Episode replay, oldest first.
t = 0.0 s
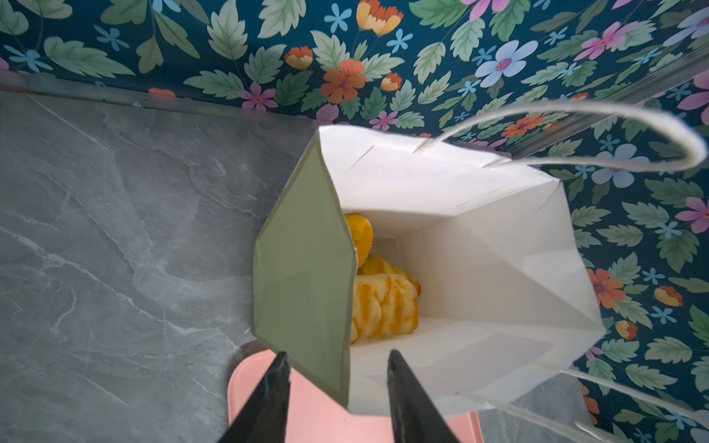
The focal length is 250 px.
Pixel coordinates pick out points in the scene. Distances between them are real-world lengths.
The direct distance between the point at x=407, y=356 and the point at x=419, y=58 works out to 39.0 cm.
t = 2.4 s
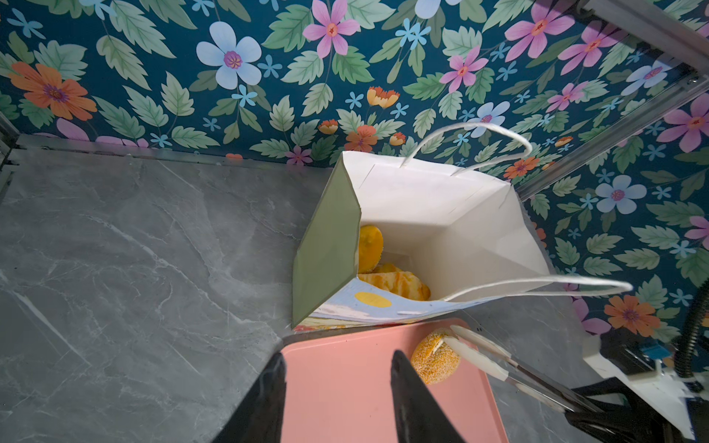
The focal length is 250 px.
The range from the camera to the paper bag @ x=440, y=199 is 31.5 cm.
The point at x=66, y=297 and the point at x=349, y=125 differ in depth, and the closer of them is the point at x=66, y=297.
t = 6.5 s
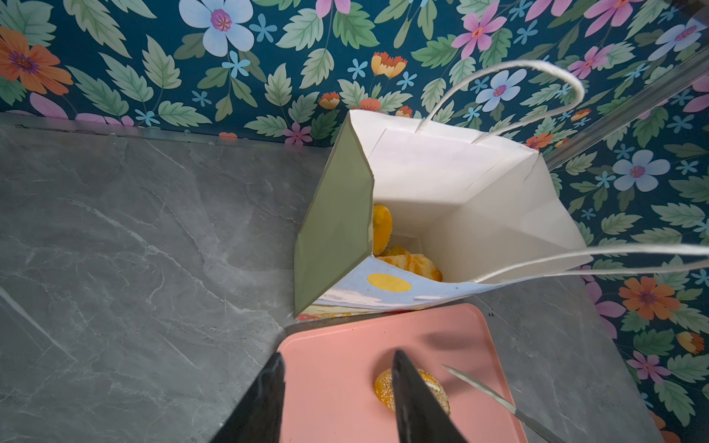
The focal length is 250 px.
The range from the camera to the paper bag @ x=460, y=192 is 31.9 cm.
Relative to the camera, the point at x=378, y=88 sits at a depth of 44.9 cm.
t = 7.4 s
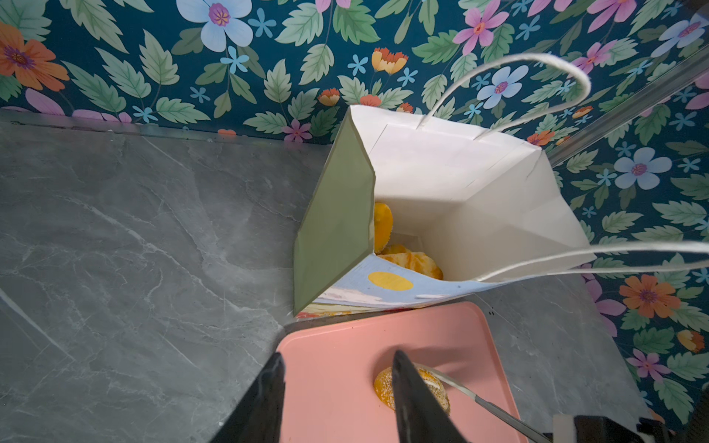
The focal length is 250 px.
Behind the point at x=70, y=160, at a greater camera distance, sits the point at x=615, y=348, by 19.4 cm.
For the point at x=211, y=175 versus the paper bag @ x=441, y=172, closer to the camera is the paper bag @ x=441, y=172.
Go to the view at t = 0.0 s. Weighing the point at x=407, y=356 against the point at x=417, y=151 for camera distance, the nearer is the point at x=417, y=151.
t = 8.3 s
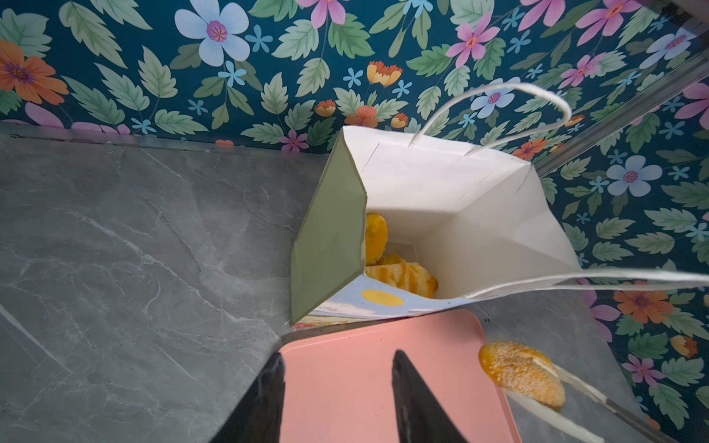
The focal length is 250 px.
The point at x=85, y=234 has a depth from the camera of 34.1 cm.
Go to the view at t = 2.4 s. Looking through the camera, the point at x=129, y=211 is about 39.8 cm away.
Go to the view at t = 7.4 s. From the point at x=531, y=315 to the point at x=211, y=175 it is 67.6 cm.
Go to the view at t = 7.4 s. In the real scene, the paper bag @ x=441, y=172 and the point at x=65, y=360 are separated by 47.0 cm, point to point.
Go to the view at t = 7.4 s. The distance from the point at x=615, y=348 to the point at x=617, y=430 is 50.5 cm.
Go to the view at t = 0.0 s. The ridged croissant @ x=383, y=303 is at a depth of 26.1 cm.
